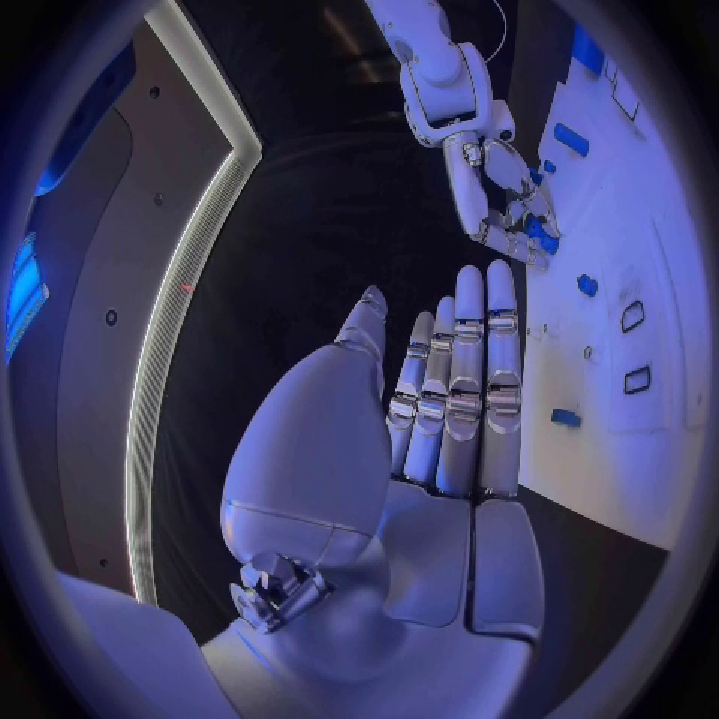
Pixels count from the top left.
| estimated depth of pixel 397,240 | 28.6 inches |
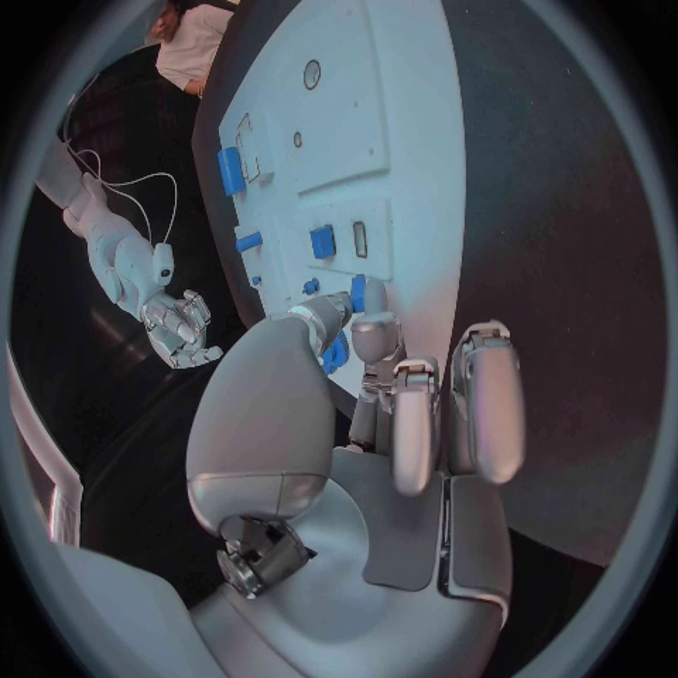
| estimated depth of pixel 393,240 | 5.5 inches |
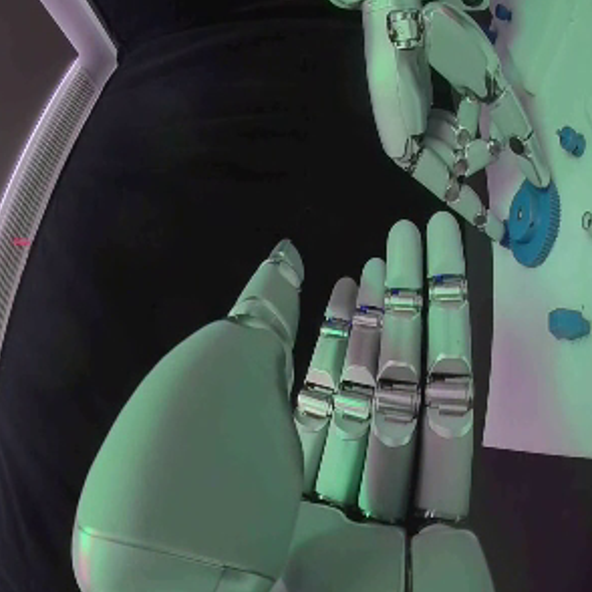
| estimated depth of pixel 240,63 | 37.3 inches |
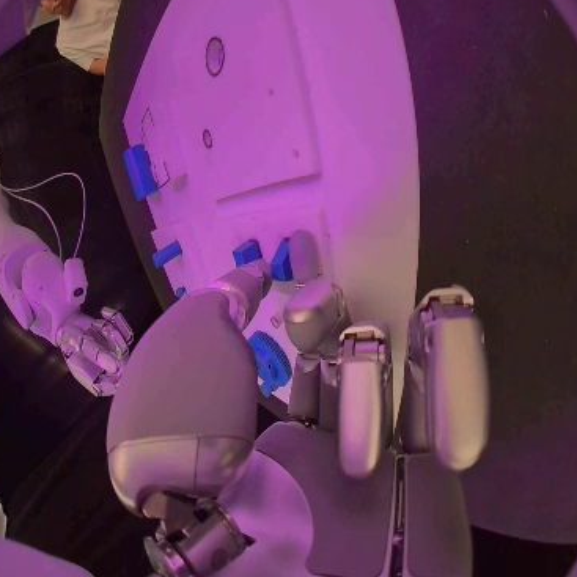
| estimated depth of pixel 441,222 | 3.5 inches |
